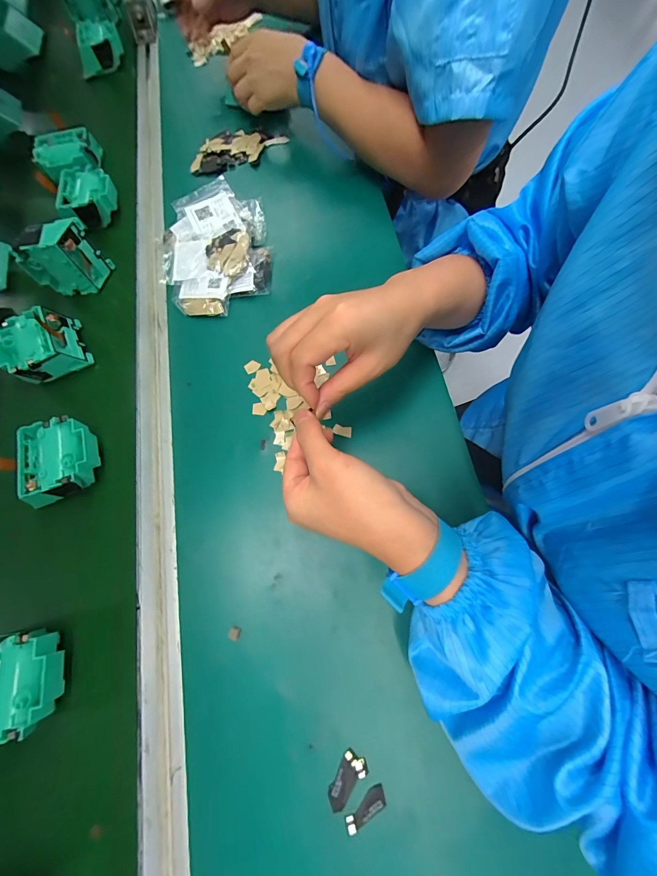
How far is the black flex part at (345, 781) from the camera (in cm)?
26.8
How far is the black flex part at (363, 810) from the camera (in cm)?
26.3
